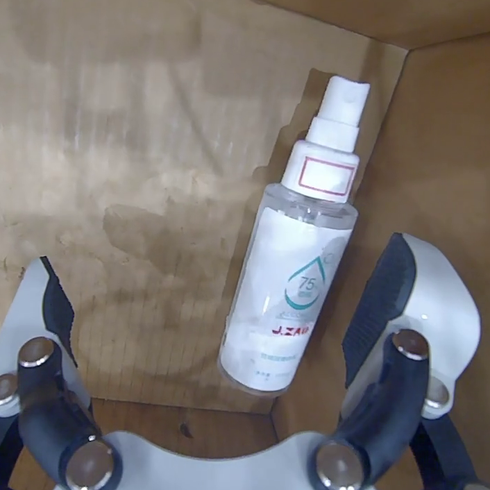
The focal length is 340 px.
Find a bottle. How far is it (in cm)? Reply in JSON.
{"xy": [307, 217], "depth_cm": 12.8}
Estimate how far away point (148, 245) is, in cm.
16.1
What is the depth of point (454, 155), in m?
0.112
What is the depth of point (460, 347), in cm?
7.9
